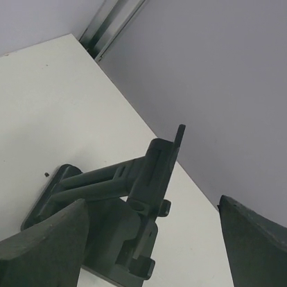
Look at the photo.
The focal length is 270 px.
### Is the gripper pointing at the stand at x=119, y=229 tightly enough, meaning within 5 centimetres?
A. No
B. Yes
A

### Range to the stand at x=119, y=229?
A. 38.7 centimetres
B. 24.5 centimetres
B

